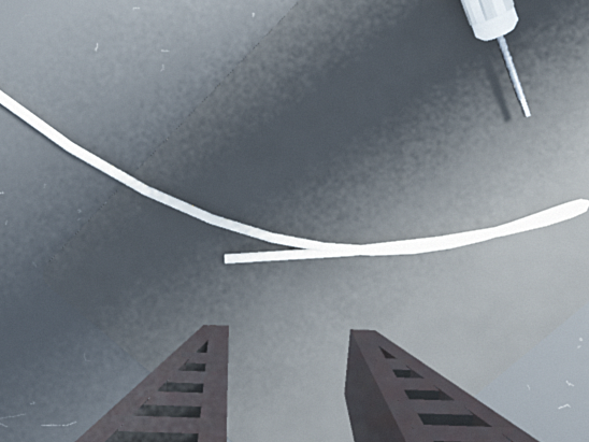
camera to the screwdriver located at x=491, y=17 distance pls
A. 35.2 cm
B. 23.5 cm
A
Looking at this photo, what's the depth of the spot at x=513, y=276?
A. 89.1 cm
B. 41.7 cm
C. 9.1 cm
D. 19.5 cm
B
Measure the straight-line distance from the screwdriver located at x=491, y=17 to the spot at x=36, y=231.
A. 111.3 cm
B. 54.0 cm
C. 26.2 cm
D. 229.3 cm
C
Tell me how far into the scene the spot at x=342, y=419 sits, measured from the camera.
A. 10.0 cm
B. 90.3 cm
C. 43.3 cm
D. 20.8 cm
C
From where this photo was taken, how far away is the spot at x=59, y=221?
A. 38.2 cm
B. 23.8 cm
A
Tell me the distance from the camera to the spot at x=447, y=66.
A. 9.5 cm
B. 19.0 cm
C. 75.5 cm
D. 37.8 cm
D
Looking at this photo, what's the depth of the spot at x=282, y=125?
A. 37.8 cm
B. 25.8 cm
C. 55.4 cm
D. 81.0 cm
A
